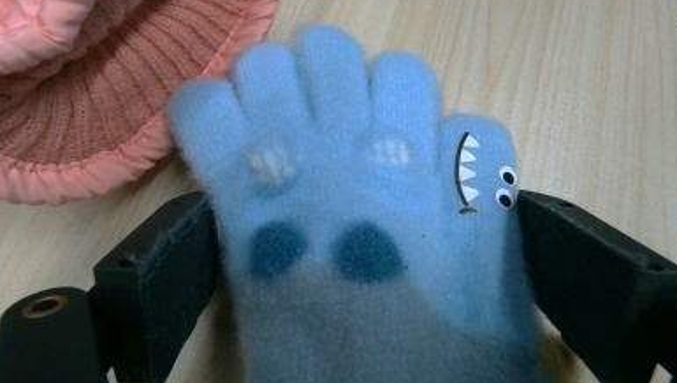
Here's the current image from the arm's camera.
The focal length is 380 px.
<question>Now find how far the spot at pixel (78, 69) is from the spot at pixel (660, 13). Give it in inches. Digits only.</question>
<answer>7.8</answer>
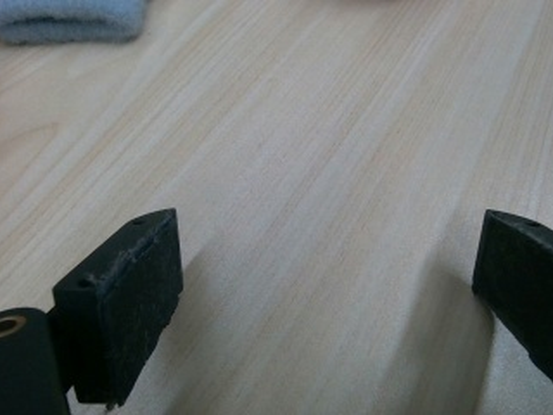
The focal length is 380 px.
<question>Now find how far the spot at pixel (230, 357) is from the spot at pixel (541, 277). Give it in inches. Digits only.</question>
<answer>2.8</answer>
